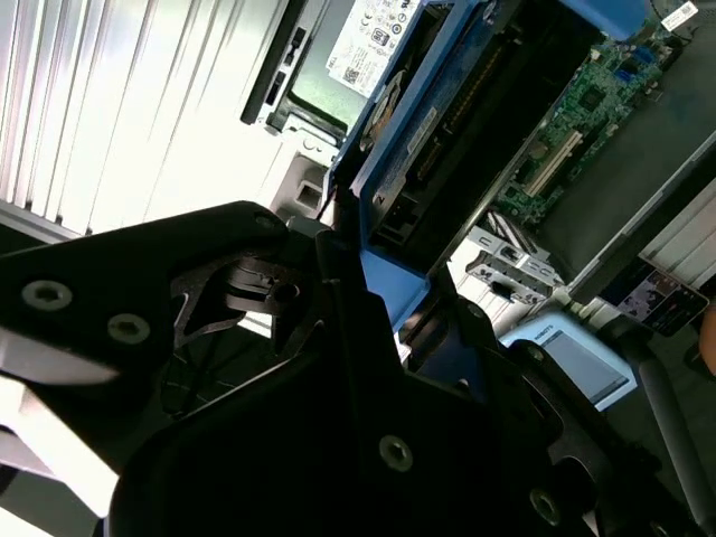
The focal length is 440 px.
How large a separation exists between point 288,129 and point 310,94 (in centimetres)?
3.3

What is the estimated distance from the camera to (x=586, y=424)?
4.09 inches

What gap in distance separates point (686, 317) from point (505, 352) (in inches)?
26.33

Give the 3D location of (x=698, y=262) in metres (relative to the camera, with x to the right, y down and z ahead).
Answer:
(0.467, -0.005, 0.597)

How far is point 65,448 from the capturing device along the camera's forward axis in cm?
6.2

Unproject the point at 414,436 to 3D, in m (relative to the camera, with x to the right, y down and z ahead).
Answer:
(0.009, 0.027, 0.070)

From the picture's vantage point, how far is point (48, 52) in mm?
479

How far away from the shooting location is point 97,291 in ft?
0.228

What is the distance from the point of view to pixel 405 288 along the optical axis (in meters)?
0.132

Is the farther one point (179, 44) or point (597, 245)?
point (179, 44)

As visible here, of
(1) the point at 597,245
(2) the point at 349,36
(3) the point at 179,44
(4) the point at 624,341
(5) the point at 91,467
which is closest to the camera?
(5) the point at 91,467

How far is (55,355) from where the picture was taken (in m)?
0.060

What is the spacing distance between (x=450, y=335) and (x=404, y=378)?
0.139 feet

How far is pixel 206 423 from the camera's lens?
0.063 m

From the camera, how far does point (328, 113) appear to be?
0.354 m

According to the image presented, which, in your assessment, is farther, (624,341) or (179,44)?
(624,341)

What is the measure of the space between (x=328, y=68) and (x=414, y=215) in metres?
0.251

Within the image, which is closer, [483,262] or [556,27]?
[556,27]

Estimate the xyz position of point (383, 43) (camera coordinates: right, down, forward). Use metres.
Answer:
(0.020, -0.166, 0.328)

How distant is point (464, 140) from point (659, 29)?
1.548 feet

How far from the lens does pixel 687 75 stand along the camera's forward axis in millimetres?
430

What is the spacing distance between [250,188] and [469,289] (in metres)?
0.328

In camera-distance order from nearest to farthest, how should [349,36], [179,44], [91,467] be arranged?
[91,467] < [349,36] < [179,44]
